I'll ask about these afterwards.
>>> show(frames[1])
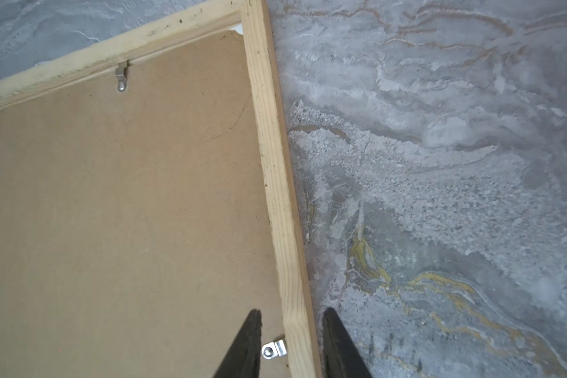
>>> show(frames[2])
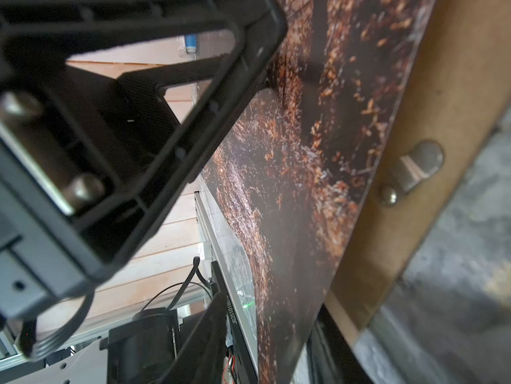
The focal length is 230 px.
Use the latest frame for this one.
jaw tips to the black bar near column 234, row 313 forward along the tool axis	14.0 cm
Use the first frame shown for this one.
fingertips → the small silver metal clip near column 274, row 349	6.5 cm
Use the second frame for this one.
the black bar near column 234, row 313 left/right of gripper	Left
